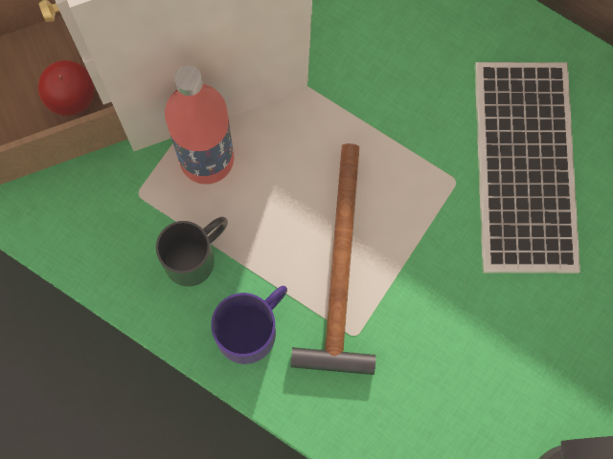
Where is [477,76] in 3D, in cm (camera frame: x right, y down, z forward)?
(24.0, -21.6, 153.4)

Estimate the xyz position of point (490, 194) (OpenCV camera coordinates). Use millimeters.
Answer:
(251, -48, 1490)

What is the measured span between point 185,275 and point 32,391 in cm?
83.1

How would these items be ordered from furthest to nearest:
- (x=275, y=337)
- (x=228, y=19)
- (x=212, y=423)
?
(x=212, y=423)
(x=275, y=337)
(x=228, y=19)

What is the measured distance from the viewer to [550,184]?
149.8 centimetres

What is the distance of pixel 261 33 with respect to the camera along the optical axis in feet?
4.247

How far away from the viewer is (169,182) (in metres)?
1.502

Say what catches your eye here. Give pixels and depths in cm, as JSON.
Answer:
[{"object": "mug", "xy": [246, 325], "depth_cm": 145.4}, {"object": "bottle", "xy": [199, 128], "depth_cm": 130.3}]

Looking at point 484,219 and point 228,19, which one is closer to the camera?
point 228,19

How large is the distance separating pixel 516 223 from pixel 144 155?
1.703 feet

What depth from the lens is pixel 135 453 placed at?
6.798 feet

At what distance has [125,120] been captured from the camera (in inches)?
54.73

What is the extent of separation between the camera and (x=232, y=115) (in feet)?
4.994

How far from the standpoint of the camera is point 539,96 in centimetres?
152.5

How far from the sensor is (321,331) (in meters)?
1.459

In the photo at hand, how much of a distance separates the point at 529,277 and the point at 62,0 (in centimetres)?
73.7

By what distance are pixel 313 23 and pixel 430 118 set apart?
0.216 metres
